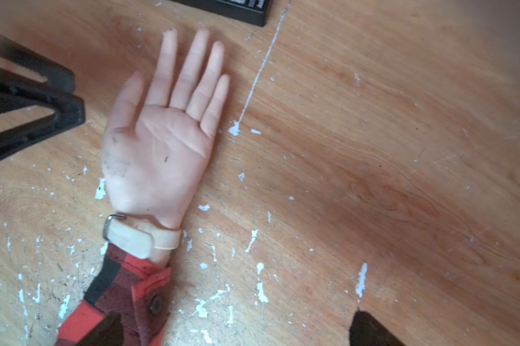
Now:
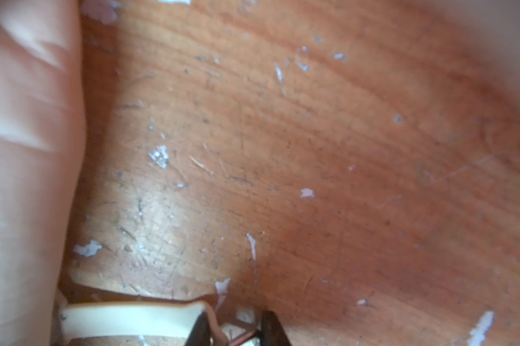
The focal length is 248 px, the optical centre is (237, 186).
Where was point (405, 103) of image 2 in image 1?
[326, 173]
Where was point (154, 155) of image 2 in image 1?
[239, 176]
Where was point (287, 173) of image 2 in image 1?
[285, 190]
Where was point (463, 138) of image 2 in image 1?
[346, 188]
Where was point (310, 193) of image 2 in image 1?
[293, 199]
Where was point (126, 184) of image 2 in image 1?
[227, 184]
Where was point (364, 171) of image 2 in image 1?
[312, 194]
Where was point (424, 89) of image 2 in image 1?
[332, 170]
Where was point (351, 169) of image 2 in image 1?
[308, 192]
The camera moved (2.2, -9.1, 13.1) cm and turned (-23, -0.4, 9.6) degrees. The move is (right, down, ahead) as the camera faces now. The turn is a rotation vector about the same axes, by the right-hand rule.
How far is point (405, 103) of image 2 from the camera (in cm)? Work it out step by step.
Same point in image 1: (326, 173)
Lens distortion: small
Without the rotation = (326, 173) rotated by (23, 0.4, -9.6) degrees = (326, 48)
Shift in x = 326 - 405 = -79 px
Pixels from centre = 326 - 237 = 89 px
Depth = (focal length × move right - pixels from centre × move ahead) / shift = (248 × 2.2 - 89 × 13.1) / (-79) = (545.6 - 1165.9) / (-79) = -620.3 / (-79) = 7.9 cm
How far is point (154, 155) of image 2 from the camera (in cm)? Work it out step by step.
Same point in image 1: (239, 176)
Lens distortion: small
Without the rotation = (239, 176) rotated by (23, 0.4, -9.6) degrees = (230, 69)
Shift in y = 69 - 155 = -86 px
Pixels from centre = 69 - 186 = -117 px
Depth = (focal length × move down - pixels from centre × move ahead) / shift = (248 × (-9.1) - (-117) × 13.1) / (-86) = (-2256.8 - (-1532.7)) / (-86) = -724.1 / (-86) = 8.4 cm
